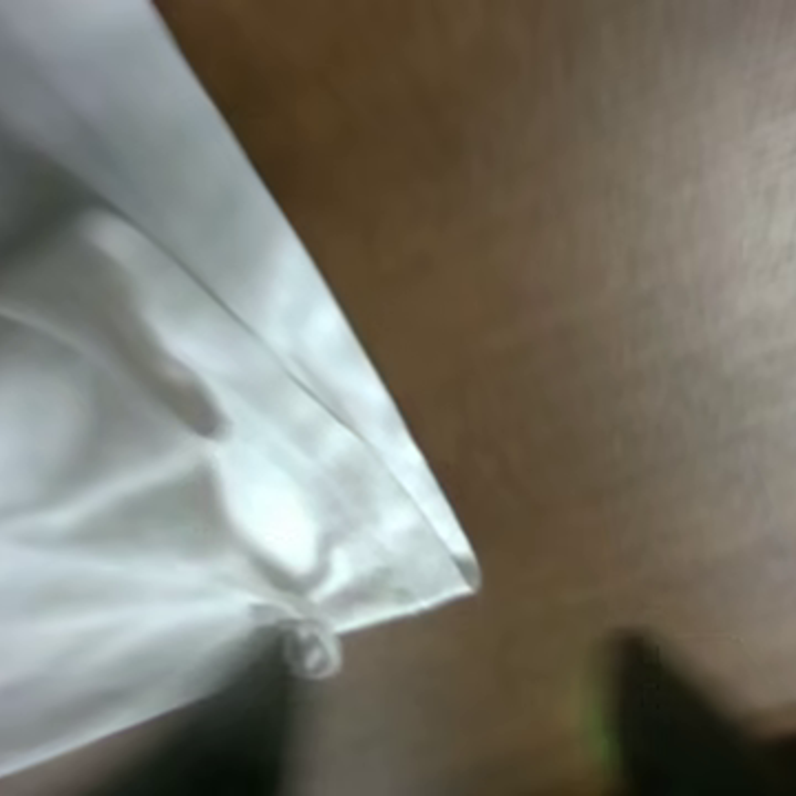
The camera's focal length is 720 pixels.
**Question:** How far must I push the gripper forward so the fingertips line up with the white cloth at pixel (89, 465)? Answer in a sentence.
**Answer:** The white cloth is 61 mm ahead.

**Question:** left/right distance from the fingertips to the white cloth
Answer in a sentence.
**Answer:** My estimate is 79 mm to the left.

